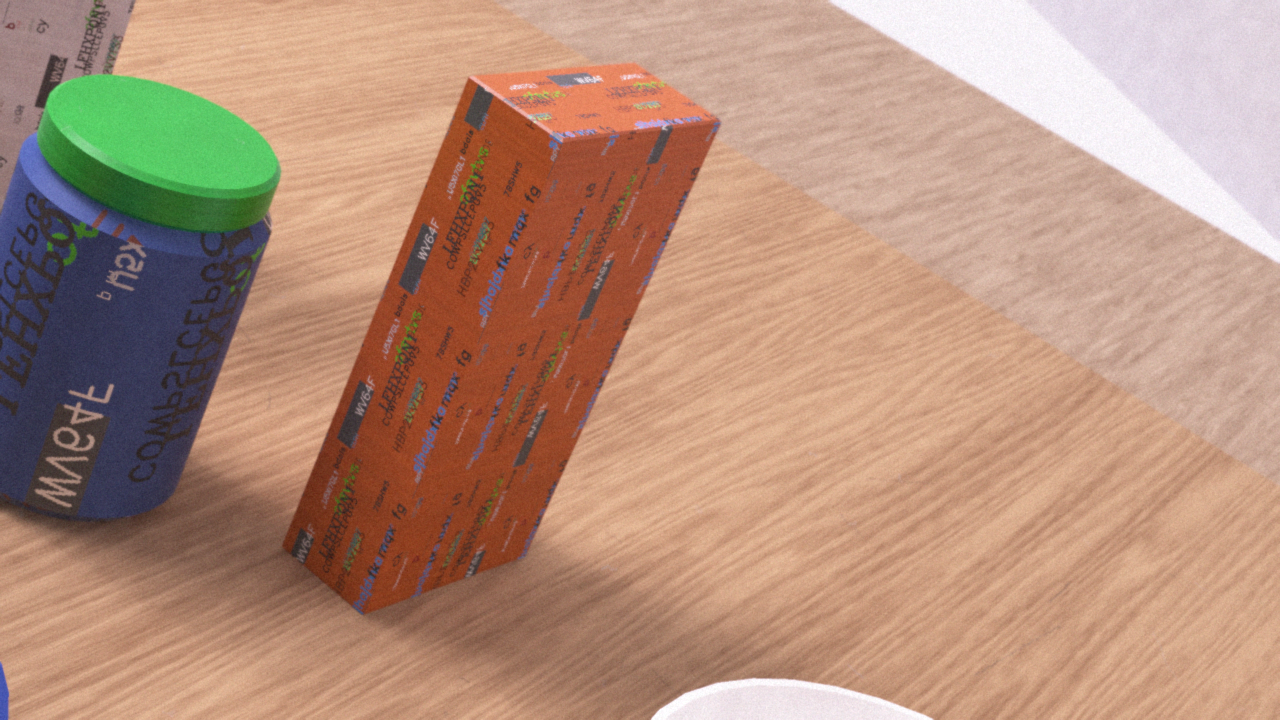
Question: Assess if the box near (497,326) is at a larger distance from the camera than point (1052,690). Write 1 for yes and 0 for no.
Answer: 0

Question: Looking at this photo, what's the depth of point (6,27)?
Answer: About 32.4 inches.

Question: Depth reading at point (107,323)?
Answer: About 27.0 inches.

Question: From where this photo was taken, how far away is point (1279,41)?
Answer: About 199.5 inches.

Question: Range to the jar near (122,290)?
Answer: About 26.8 inches.

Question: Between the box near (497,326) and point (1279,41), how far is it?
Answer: About 182.5 inches.

